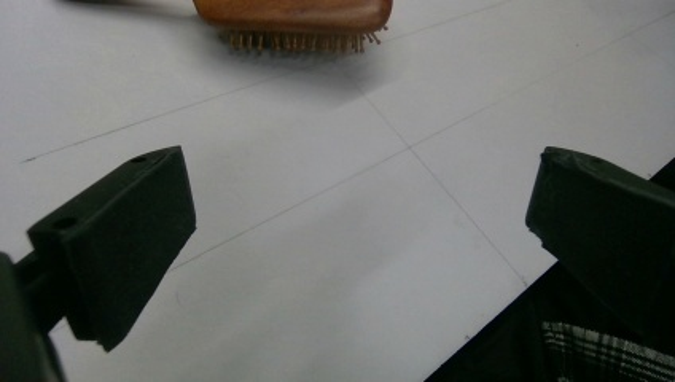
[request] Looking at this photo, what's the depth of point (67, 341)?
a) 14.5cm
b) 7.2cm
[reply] a
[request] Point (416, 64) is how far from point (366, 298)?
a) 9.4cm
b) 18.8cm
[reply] b
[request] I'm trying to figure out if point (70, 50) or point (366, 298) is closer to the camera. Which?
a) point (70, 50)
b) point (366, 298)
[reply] b
